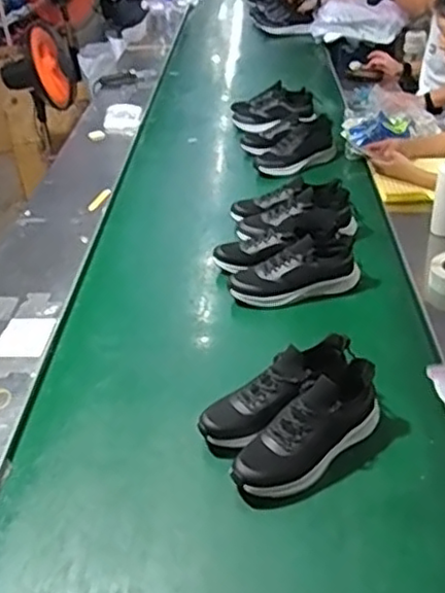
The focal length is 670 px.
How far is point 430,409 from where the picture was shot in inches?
45.20

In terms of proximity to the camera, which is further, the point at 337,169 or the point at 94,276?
the point at 337,169

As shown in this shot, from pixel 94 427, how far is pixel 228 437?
0.860 ft

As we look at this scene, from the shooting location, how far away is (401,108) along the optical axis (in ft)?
7.502

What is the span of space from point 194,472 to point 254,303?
20.58 inches

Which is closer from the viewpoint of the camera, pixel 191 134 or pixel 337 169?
pixel 337 169

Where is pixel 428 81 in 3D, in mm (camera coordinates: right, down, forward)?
(797, -829, 2604)

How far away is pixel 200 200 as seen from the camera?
2.058m

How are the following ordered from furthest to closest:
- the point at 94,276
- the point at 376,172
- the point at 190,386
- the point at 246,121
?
1. the point at 246,121
2. the point at 376,172
3. the point at 94,276
4. the point at 190,386

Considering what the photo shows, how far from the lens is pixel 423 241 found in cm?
178.3

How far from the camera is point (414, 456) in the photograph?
107.2 cm

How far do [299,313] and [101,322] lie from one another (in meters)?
0.443

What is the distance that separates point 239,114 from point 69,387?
1.493 meters

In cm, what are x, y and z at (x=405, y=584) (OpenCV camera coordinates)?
(25.2, 39.8, 88.6)

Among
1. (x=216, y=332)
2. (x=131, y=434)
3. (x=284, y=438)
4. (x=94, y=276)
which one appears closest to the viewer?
(x=284, y=438)

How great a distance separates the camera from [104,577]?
0.940 meters

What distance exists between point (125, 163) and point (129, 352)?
1038mm

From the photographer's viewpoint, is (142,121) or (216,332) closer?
(216,332)

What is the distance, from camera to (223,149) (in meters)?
2.412

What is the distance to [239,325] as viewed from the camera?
1.492 m

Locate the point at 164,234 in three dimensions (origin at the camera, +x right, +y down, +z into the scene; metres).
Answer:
(-0.159, -0.170, 1.863)

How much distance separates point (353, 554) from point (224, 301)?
75.6 cm

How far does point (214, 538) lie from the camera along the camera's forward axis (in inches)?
38.33
